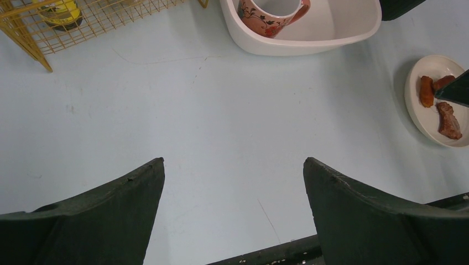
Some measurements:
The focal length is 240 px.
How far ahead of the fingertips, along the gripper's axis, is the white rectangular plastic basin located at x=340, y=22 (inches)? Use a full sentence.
For the fingertips to be even with the white rectangular plastic basin located at x=340, y=22, the arm must advance 14.9 in.
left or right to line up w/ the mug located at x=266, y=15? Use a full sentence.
To grasp the mug located at x=266, y=15, the jaws have to slide right.
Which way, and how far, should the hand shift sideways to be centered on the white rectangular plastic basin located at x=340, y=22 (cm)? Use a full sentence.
Seen from the wrist camera, the white rectangular plastic basin located at x=340, y=22 is offset from the fingertips by 20.6 cm to the right.
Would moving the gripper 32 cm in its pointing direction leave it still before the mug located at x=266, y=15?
no
